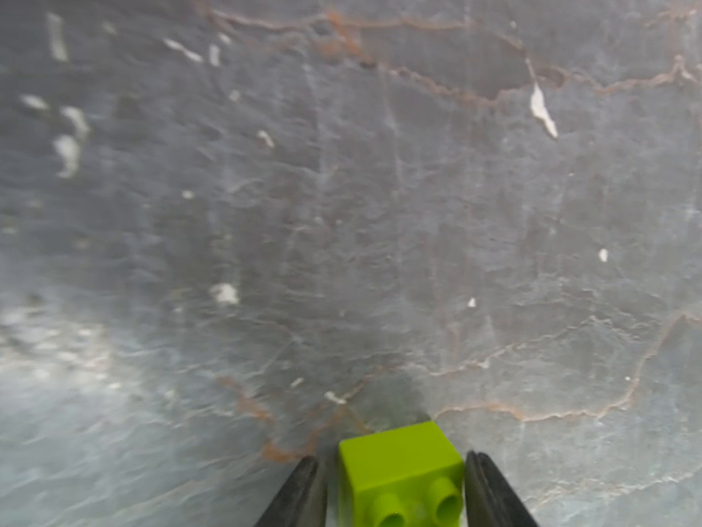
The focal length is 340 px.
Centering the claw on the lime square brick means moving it 0.0 inches to the right and 0.3 inches up.
